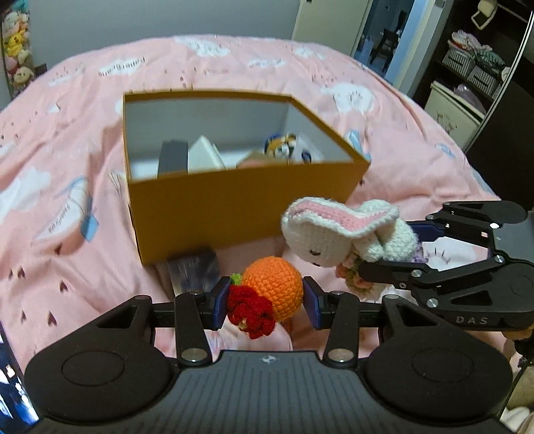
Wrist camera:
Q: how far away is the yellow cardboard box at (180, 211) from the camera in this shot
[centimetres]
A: approx. 21.7 cm
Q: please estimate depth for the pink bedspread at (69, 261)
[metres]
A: approx. 0.204 m
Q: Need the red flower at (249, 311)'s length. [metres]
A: approx. 0.030 m
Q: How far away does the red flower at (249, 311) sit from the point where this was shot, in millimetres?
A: approx. 122 mm
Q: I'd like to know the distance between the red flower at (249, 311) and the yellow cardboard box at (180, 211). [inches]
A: approx. 5.1 in
